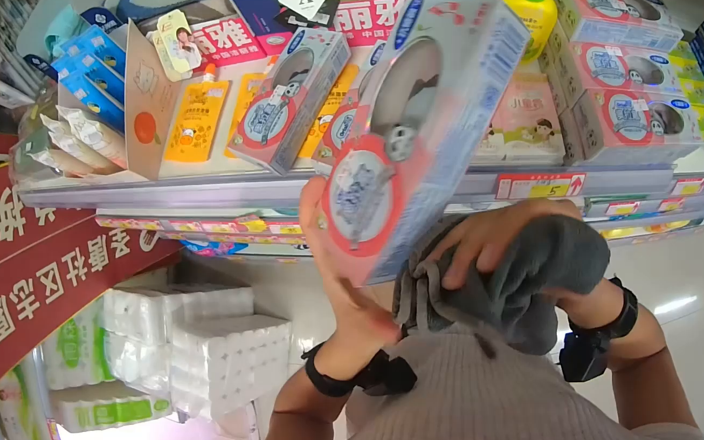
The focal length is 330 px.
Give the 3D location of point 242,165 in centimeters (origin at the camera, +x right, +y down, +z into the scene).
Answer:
(-12.0, -5.7, 34.6)

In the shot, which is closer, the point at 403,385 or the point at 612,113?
the point at 612,113

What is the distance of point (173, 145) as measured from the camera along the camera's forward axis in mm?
365

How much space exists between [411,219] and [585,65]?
24.3 centimetres

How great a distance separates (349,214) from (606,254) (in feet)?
0.433

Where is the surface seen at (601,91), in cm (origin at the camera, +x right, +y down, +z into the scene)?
(22.5, -11.1, 22.0)

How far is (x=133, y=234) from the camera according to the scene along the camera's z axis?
3.352 ft

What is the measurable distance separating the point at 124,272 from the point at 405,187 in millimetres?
1202

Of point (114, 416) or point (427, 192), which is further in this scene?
point (114, 416)

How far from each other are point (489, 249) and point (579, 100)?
0.219 m

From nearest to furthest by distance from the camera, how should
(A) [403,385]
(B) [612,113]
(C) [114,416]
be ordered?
(B) [612,113]
(A) [403,385]
(C) [114,416]

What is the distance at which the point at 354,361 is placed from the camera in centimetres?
27.5

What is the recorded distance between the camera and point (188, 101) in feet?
1.225

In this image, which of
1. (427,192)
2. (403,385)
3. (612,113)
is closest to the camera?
(427,192)

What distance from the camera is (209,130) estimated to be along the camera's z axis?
357 millimetres

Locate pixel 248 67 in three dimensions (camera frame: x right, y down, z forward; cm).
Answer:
(-13.6, -19.2, 37.9)

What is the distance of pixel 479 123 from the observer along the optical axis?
145 mm

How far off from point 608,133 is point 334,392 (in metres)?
0.339

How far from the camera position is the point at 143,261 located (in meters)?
1.072

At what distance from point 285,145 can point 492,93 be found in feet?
0.672

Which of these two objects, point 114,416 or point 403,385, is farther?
point 114,416

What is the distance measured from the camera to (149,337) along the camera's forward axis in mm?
857

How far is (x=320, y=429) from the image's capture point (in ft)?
1.028
